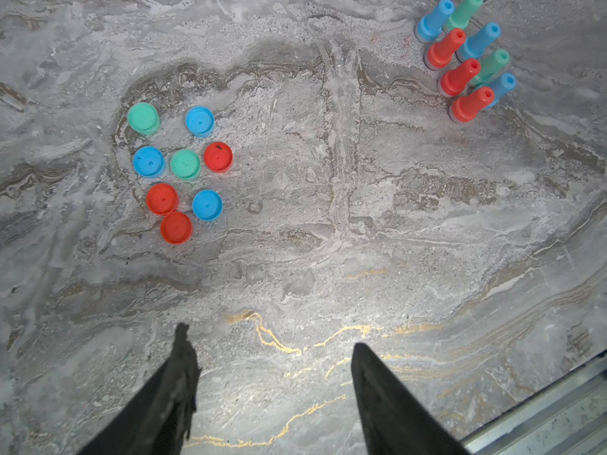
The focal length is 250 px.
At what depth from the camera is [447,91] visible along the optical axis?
29.2 centimetres

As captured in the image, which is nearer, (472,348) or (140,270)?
(140,270)

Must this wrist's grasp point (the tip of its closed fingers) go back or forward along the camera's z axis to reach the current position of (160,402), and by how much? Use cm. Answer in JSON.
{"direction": "back", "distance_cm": 3.2}

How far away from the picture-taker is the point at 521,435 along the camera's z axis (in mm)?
272

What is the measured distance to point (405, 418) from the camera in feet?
0.23

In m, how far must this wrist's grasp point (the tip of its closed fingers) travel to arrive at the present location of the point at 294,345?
0.14

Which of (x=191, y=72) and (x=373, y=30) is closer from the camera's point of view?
(x=191, y=72)

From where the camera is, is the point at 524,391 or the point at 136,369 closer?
the point at 136,369

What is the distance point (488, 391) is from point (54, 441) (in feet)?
1.21

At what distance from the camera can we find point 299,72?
0.853ft

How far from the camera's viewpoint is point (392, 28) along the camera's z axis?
294mm

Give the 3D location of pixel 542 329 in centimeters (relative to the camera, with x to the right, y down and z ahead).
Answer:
(23.6, 9.5, 29.2)

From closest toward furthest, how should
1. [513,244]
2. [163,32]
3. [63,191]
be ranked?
[63,191], [163,32], [513,244]

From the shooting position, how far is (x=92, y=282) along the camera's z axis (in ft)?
0.64

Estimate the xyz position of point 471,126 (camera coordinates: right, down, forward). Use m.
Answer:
(0.183, -0.105, 0.302)

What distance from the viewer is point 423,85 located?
0.965 ft

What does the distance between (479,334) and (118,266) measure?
1.112ft

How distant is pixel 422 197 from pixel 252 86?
202mm

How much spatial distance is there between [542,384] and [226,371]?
0.30 meters

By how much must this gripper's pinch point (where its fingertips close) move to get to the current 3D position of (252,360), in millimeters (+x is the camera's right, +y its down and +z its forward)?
(-34, 60, 123)

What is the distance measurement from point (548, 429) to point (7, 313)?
1.591ft

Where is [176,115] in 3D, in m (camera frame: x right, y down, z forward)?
(-0.121, -0.100, 0.225)

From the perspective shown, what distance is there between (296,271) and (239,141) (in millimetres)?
127

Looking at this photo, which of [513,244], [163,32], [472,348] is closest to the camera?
[163,32]

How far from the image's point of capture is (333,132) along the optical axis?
0.26 metres

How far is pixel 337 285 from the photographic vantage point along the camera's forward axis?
0.24m

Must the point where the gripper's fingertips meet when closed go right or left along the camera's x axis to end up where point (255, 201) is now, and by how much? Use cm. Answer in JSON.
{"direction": "left", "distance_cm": 3.4}
